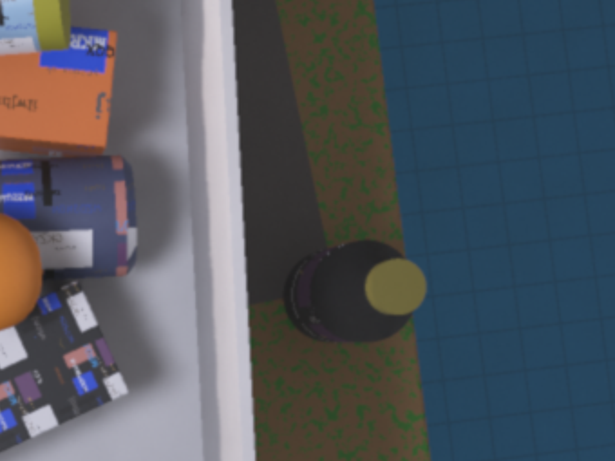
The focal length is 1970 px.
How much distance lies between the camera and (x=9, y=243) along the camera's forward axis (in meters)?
1.128

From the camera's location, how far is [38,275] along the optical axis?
114.3 cm

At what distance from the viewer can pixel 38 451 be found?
1255mm

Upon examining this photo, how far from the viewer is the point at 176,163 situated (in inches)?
50.32

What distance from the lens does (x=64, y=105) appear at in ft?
3.871
